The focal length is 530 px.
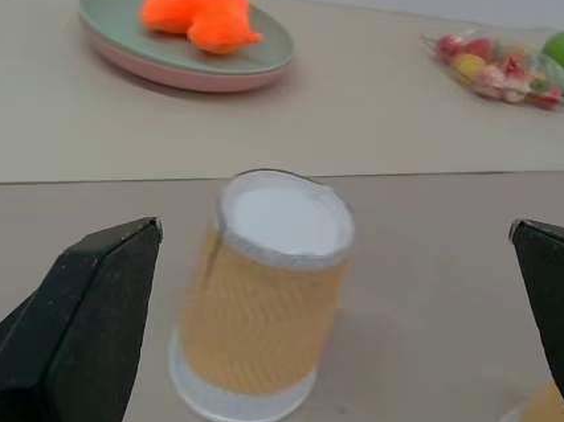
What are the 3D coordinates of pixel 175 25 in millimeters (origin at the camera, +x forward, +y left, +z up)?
(459, 94, 164)

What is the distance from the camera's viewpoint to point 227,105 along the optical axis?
0.425 metres

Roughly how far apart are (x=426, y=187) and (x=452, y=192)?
0.067ft

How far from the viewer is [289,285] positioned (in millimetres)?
188

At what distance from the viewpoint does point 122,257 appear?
82 mm

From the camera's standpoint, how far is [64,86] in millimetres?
393

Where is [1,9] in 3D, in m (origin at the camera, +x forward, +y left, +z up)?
(0.471, 0.254, 0.183)

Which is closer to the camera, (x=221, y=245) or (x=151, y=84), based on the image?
(x=221, y=245)

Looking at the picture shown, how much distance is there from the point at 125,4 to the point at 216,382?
392mm

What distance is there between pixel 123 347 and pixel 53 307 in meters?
0.018

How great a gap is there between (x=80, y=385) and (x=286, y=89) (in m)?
0.430

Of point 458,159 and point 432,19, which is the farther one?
point 432,19

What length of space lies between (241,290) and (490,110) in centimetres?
45.4

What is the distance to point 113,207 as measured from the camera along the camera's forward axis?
0.302 meters

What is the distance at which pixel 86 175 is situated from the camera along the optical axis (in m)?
0.320

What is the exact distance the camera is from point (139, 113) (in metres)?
0.387

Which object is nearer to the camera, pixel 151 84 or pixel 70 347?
pixel 70 347

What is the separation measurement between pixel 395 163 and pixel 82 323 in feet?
1.214

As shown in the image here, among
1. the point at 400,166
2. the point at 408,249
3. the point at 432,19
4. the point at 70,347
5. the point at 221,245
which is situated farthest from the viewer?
the point at 432,19

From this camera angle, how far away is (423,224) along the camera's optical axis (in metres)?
0.360

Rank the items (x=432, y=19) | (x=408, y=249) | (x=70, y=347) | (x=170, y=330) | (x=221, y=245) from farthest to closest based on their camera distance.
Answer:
(x=432, y=19) > (x=408, y=249) > (x=170, y=330) > (x=221, y=245) > (x=70, y=347)

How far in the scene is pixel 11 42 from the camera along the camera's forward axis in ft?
1.400

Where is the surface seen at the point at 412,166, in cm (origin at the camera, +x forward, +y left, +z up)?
(42.1, -10.5, 3.7)
